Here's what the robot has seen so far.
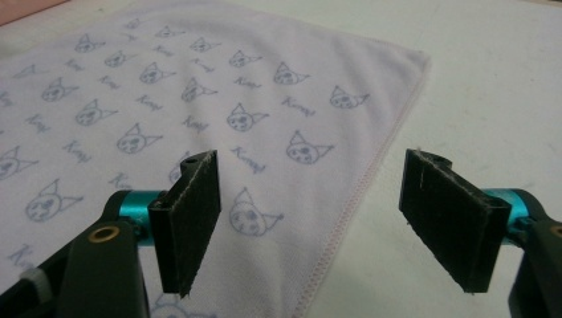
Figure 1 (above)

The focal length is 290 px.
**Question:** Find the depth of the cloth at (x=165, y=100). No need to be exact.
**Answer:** 23 centimetres

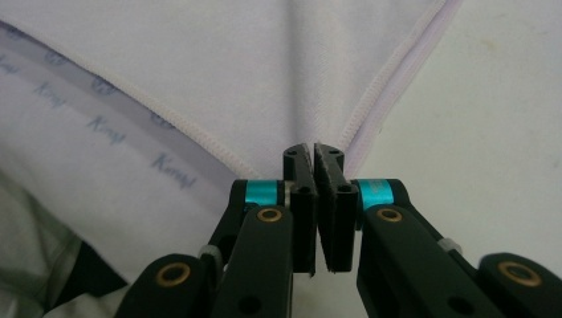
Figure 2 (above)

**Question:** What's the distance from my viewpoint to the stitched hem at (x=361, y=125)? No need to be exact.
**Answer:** 14 centimetres

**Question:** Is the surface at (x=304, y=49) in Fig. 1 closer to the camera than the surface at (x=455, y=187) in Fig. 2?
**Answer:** no

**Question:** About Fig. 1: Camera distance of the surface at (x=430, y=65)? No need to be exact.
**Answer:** 24 centimetres

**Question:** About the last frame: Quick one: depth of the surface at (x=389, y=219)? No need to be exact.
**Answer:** 7 centimetres

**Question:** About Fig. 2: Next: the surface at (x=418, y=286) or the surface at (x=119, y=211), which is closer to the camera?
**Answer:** the surface at (x=418, y=286)

